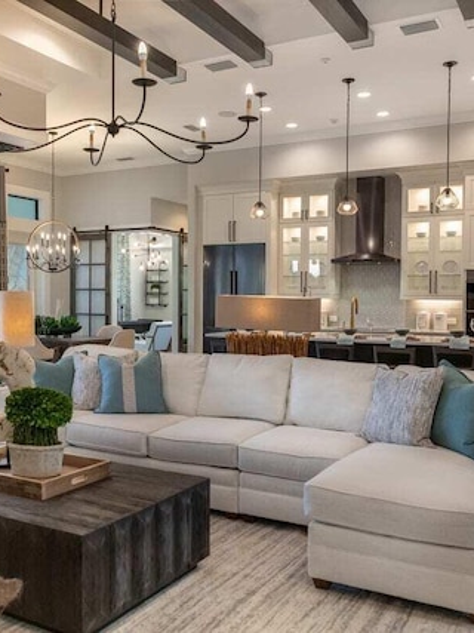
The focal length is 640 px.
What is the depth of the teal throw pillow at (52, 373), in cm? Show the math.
Edge pixels: (34, 376), (74, 376)
Actual size: about 28.2 cm
Size in the image = 74 - 34 = 40 px
Distance = focal length * actual size / size in the image = 640 * 28.2 / 40 = 451.2 cm
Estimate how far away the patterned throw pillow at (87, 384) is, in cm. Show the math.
Edge pixels: (87, 354), (85, 410)
Actual size: about 38.8 cm
Size in the image = sqrt((87 - 85)^2 + (410 - 354)^2) = 56 px
Distance = focal length * actual size / size in the image = 640 * 38.8 / 56 = 443.4 cm
